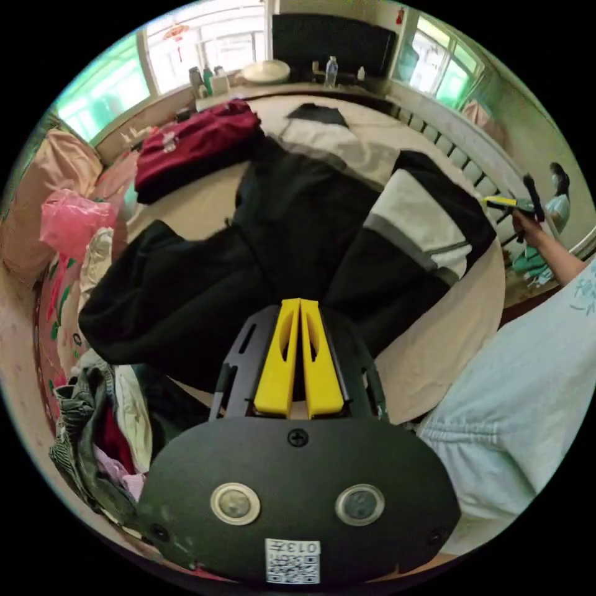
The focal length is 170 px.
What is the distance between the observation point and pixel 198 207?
12.94 inches

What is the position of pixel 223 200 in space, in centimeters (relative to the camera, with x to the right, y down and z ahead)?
(-17.8, -23.5, 33.5)

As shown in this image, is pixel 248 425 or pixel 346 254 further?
pixel 346 254

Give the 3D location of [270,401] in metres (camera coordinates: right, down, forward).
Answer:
(-0.012, 0.038, 0.060)

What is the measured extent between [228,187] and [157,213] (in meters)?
0.204

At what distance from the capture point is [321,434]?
4.6cm

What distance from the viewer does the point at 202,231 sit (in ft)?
1.025

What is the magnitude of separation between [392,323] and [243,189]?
0.406 metres

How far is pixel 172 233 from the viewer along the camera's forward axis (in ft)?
0.908

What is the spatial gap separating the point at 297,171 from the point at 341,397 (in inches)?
17.74

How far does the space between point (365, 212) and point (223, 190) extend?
0.331 metres

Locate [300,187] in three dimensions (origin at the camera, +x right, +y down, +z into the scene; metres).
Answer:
(0.000, -0.245, 0.321)

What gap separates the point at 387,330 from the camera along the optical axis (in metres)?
0.249

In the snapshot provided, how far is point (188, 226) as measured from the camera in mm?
315

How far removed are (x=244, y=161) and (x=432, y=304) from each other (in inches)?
22.52

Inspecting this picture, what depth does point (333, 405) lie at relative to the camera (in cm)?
6.0

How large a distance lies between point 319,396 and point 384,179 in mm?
502

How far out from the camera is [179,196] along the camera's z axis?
0.337 m

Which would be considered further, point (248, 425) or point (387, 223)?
point (387, 223)

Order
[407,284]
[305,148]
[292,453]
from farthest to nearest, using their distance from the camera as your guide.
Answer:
[305,148]
[407,284]
[292,453]

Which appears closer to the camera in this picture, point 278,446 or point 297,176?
point 278,446

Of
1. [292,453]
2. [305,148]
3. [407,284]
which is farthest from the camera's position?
[305,148]

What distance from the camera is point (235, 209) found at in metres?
0.315
